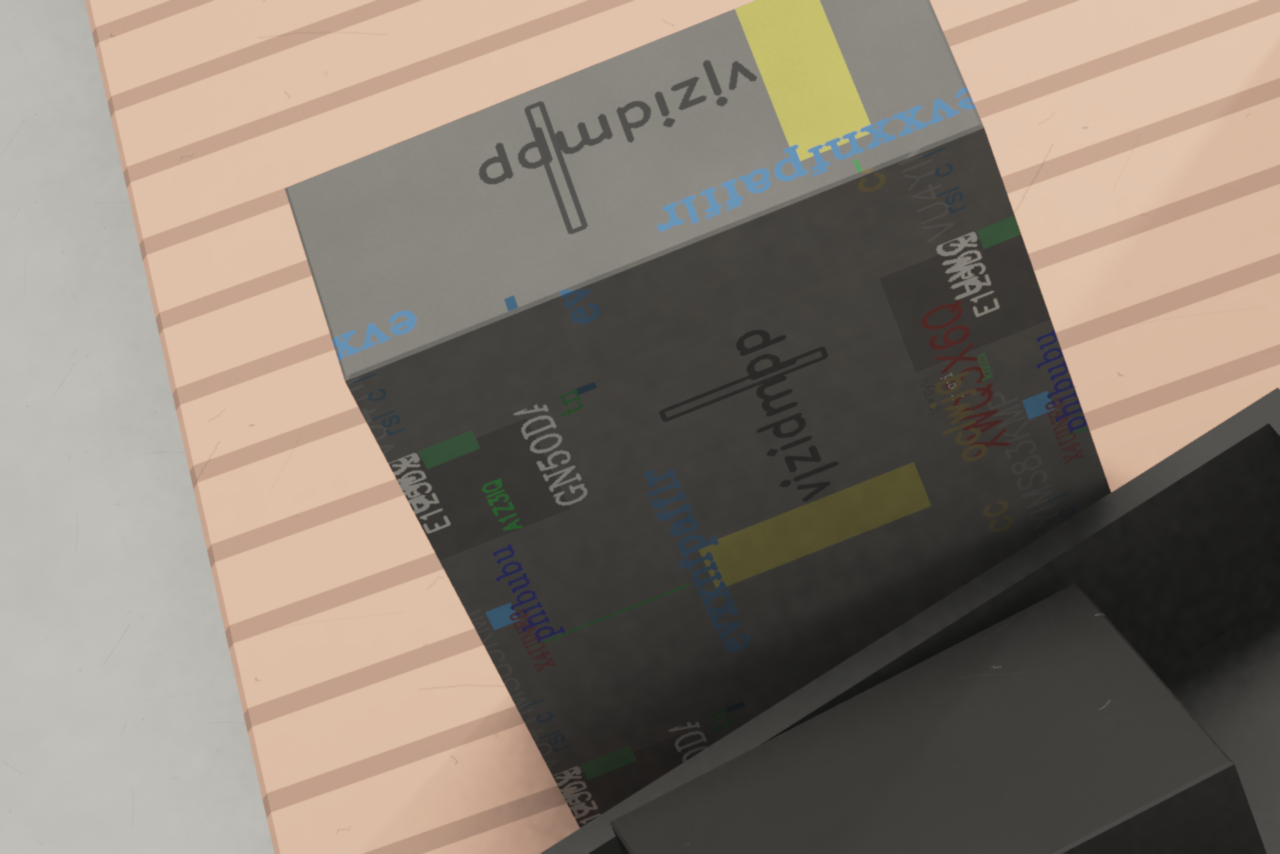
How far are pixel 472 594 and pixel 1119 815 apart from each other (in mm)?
179

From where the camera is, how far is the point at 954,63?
1.326m

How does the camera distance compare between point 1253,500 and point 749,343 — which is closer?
point 749,343

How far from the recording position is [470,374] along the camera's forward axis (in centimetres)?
133.0

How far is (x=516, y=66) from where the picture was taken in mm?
1664

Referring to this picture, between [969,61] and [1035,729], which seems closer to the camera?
[1035,729]

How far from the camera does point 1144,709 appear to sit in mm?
1359

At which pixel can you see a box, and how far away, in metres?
[702,369], 1.352 metres

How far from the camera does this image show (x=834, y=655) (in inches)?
57.24

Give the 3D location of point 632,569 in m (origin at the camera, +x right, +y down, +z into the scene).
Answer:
(-0.002, 0.036, 1.404)

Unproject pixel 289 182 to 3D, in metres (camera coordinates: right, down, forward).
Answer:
(-0.106, -0.074, 1.661)

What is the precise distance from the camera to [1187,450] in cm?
142.3

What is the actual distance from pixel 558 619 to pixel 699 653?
4.6 centimetres

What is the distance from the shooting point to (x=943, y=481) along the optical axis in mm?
1411

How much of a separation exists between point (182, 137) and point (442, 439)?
0.362m

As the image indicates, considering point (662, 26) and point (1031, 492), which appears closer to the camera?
point (1031, 492)

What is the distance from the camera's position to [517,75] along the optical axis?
166.2 centimetres

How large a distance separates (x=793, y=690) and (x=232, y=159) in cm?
30.8
